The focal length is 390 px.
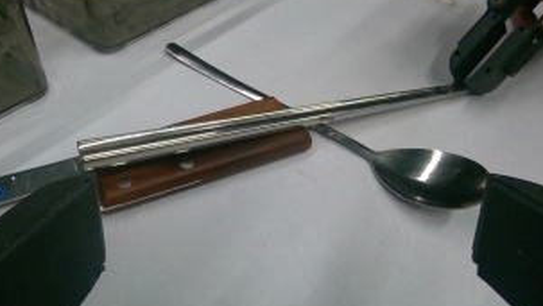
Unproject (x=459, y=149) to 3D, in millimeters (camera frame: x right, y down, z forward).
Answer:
(100, -2, 212)

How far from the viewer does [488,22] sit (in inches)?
9.36

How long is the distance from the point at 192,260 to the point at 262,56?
0.141 meters

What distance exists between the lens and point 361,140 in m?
0.205

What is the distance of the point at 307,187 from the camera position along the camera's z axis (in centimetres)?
17.9

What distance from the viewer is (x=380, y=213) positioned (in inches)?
6.90

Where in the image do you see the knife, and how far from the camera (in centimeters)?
(205,156), 16.9 centimeters

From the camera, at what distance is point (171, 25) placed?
24.9 centimetres

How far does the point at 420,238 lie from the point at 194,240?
0.096 meters

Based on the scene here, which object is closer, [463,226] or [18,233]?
[18,233]

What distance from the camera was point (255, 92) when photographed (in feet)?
0.710

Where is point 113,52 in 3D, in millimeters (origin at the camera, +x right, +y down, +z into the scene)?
(-92, -58, 223)

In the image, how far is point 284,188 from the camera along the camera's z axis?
17.6cm

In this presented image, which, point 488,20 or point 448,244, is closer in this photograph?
point 448,244

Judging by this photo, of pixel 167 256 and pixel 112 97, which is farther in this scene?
pixel 112 97

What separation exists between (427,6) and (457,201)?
0.212 meters

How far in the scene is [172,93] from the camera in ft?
0.680

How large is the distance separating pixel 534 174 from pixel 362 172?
3.72 inches
